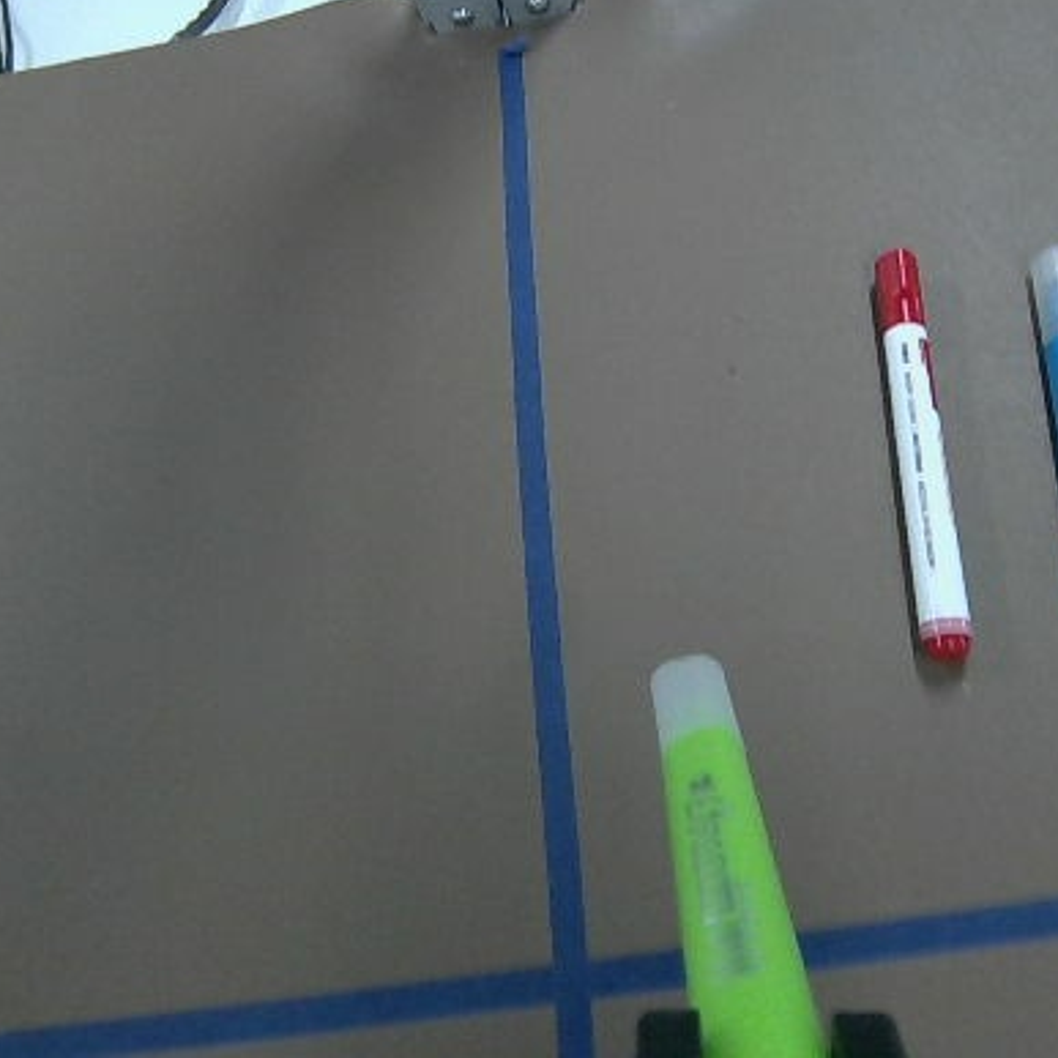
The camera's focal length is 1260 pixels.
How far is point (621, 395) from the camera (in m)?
0.45
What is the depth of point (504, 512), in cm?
43.3
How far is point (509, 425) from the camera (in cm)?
45.0
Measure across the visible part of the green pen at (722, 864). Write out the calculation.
True size ~ 1.5 cm
Opposite edges: (675, 878), (770, 852)
Size in pixels = sqrt((770 - 675)**2 + (878 - 852)**2) = 98 px
